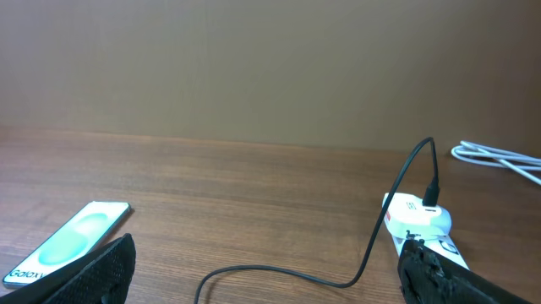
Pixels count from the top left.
> The gripper needs to line up with the phone at pixel (76, 239); what side-to-side move does that take in cm? Use signs: + is left.
24.5
> Distance from the jaw tips to the phone at pixel (76, 239) along the approach axis in cm?
19.4
